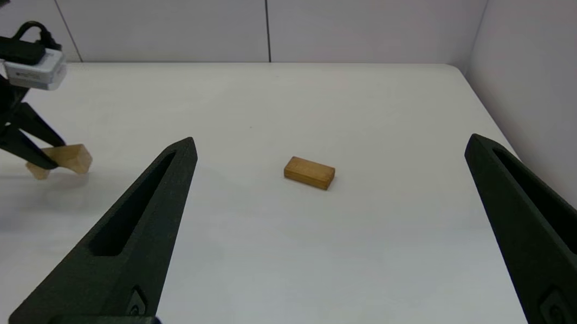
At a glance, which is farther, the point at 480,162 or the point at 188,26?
the point at 188,26

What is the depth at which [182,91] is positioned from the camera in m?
0.639

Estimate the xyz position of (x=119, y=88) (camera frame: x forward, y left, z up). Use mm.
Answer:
(653, 313, 136)

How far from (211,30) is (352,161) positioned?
390 millimetres

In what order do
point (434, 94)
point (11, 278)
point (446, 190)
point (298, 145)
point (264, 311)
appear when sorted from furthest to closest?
point (434, 94), point (298, 145), point (446, 190), point (11, 278), point (264, 311)

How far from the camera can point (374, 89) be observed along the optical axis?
24.55 inches

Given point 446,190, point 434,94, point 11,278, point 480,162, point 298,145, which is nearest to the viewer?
point 480,162

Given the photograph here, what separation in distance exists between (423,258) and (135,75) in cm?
61.5

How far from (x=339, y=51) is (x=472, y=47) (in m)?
0.256

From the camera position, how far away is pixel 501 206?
0.100 m

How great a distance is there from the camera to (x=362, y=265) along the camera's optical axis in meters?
0.346

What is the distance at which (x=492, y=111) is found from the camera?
1.963ft

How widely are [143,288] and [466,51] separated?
74.3cm

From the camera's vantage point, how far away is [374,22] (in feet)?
2.100

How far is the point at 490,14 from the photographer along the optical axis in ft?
1.974

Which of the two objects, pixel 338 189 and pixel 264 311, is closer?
pixel 264 311

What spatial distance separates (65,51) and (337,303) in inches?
28.05

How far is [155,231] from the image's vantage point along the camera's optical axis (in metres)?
0.090

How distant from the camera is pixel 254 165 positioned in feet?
1.549

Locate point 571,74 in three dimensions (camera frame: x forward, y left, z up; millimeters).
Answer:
(420, -350, 109)

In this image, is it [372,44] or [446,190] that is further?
[372,44]

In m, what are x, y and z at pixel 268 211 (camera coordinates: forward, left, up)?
(0.407, 0.023, -0.058)

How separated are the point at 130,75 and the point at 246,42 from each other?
23.8 centimetres
